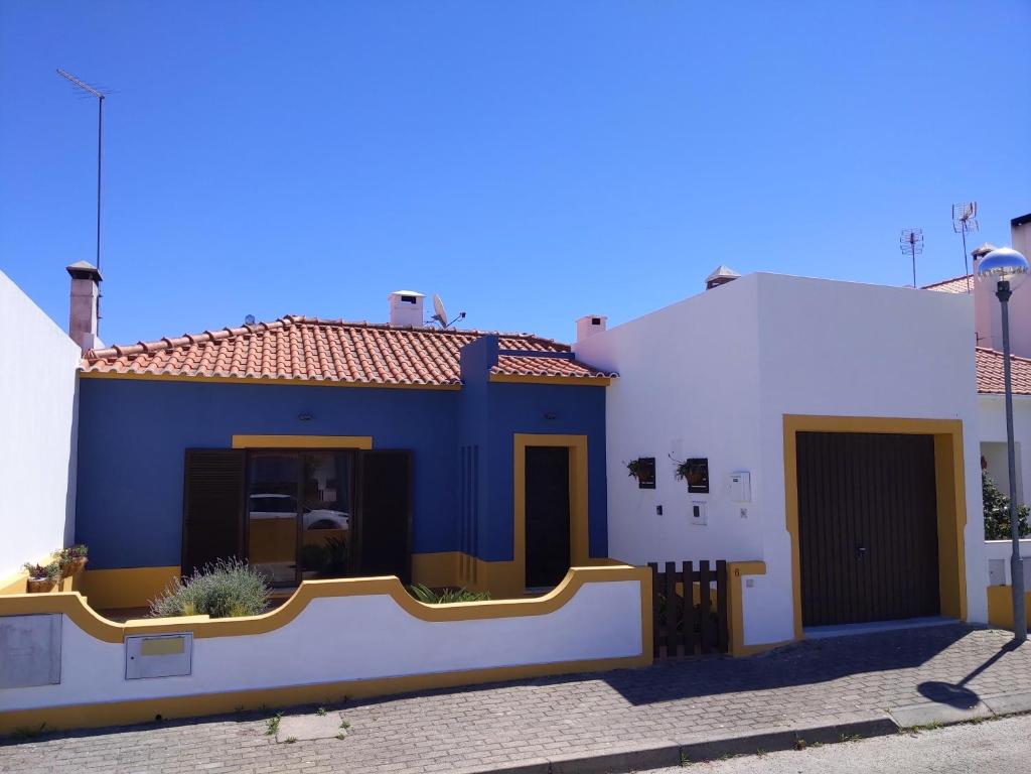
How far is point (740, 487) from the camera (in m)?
8.891
